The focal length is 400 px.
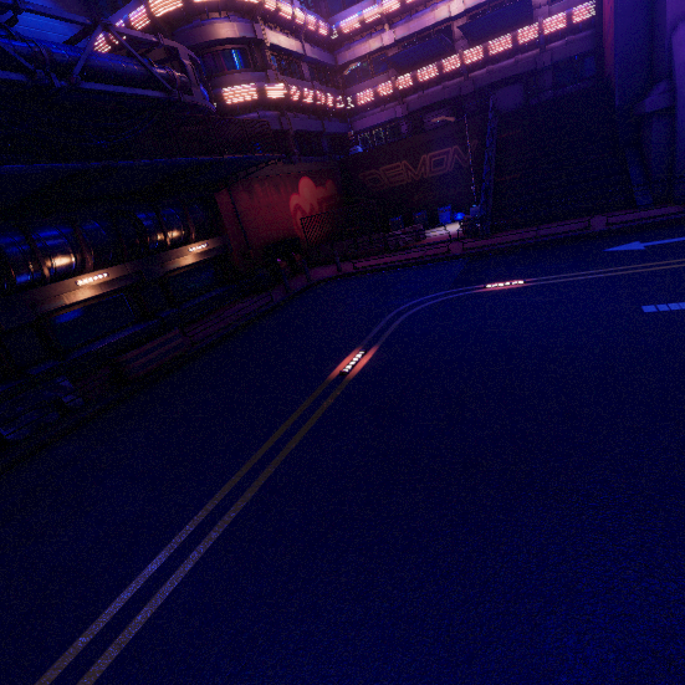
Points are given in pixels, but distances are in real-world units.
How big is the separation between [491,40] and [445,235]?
15605 mm

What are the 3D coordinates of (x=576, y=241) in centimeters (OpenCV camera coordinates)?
(868, -371, 1438)

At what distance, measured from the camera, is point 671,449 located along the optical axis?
4343 mm

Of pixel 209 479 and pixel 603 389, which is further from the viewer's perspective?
pixel 209 479

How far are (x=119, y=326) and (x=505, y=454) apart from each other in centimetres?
1548

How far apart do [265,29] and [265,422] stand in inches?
1013

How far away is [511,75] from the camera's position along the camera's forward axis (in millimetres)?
27214

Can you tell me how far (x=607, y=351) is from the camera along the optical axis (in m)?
6.71

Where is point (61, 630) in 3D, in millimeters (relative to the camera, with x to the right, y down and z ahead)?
(-3060, 3163, 4437)

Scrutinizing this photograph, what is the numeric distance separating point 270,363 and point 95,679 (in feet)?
24.5

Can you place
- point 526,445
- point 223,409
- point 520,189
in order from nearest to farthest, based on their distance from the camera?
point 526,445
point 223,409
point 520,189

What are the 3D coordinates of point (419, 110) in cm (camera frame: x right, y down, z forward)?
(599, -1774, 3073)

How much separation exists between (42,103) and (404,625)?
17.7m

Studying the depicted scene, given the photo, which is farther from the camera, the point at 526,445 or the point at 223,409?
the point at 223,409

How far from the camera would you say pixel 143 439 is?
8.47 metres

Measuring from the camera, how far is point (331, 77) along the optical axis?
32284mm

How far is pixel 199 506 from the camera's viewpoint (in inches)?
229

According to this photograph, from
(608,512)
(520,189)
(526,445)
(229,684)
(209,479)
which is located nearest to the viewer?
(229,684)

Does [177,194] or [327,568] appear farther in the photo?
[177,194]

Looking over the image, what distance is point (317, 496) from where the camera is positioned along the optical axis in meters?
5.30

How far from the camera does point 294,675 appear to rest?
3.29 meters

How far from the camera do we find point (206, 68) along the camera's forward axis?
77.4 feet

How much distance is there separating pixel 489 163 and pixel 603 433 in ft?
66.6
